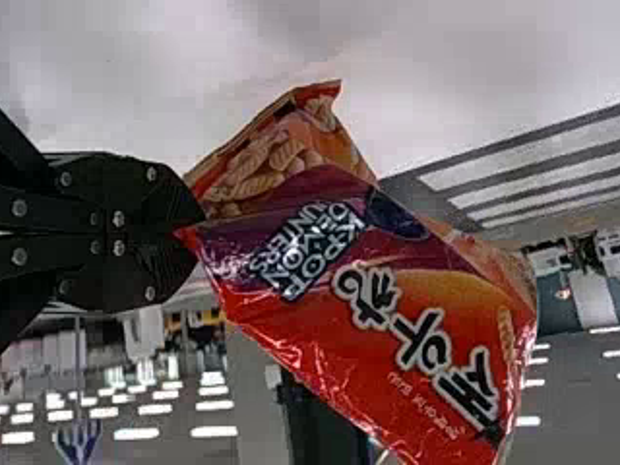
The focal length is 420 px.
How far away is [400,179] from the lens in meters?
3.041

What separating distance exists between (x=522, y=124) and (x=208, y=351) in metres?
9.158

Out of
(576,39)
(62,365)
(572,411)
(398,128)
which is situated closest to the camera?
(576,39)

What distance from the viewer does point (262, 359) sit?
97.38 inches

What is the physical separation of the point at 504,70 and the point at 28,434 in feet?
28.801

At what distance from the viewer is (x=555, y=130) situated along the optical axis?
251.0cm

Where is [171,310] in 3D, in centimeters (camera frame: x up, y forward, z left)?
(-166.7, 910.4, 292.7)

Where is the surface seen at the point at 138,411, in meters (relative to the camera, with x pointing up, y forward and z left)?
(-3.073, 7.355, 2.927)

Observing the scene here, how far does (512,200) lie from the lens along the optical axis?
431.6cm

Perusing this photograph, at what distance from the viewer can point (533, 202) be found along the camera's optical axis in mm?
4611

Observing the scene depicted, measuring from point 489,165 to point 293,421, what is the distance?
7.763ft

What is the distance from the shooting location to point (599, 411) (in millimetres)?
5101

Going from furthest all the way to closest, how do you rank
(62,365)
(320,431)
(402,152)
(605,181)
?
(62,365)
(605,181)
(320,431)
(402,152)

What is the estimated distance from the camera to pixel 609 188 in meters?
4.452

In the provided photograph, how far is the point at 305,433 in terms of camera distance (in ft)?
4.966

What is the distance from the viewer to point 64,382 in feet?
23.826

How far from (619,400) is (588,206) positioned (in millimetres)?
2671

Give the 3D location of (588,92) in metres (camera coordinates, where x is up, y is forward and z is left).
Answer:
(0.125, 0.358, -0.247)

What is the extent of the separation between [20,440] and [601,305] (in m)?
12.378

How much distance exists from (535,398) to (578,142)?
16.540ft

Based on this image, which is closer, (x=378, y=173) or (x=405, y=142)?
(x=405, y=142)

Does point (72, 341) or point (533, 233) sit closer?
point (533, 233)

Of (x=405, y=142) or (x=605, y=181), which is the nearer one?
(x=405, y=142)
